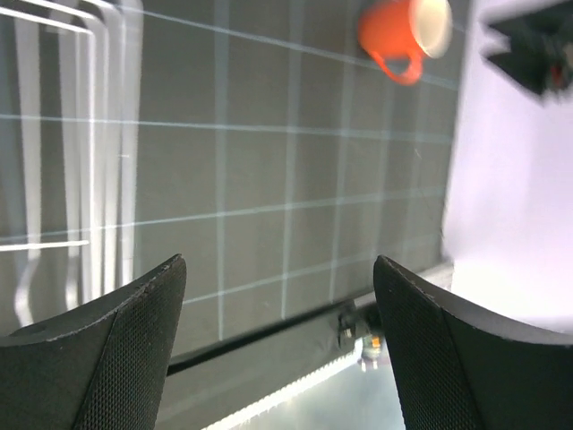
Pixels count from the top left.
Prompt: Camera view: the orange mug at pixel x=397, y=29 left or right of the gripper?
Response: Right

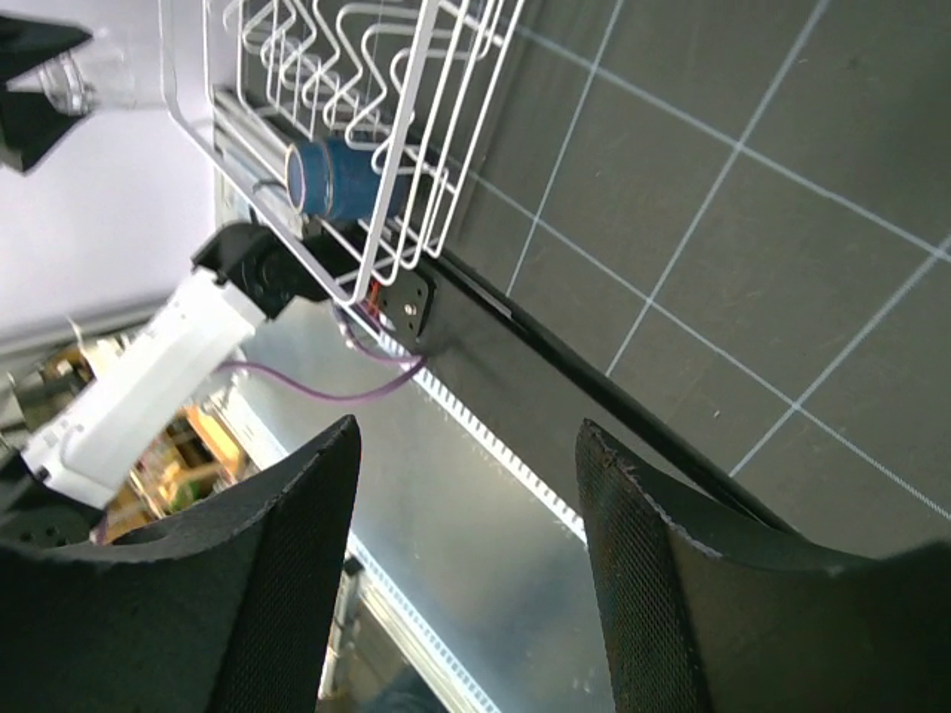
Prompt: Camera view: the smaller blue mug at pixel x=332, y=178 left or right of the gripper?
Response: Left

